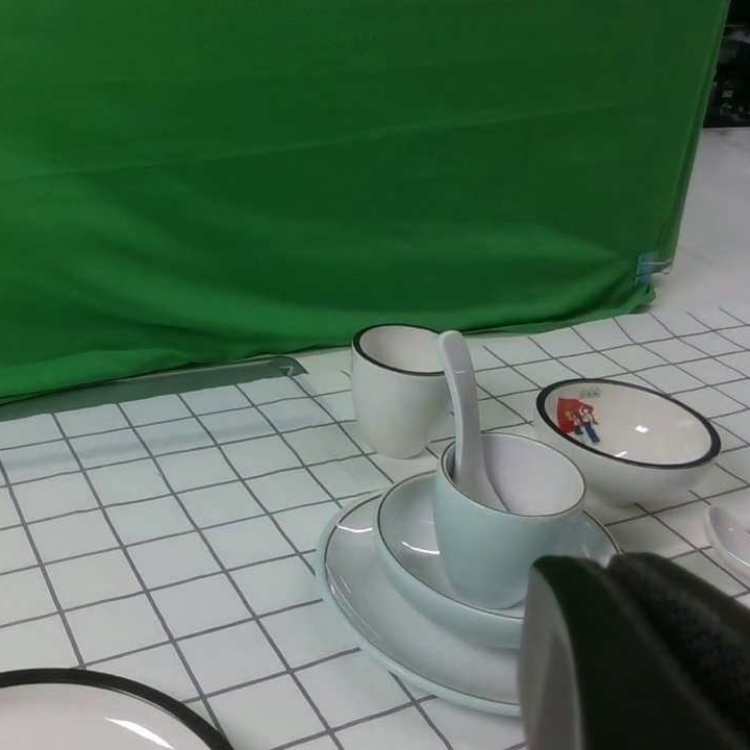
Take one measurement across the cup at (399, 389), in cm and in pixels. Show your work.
Physical size ≈ 9.2 cm
Edges: (396, 326), (404, 458)
Size in the image = √((404 - 396)² + (458 - 326)²) = 132 px
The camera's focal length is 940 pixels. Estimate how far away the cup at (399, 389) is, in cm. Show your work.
Depth = focal length × physical size / size in the image = 940 × 9.2 / 132 = 65.5 cm
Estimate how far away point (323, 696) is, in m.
0.46
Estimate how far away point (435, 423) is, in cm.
64.1
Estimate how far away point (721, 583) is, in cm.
55.6
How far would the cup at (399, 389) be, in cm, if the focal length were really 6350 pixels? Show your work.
Depth = focal length × physical size / size in the image = 6350 × 9.2 / 132 = 442.6 cm
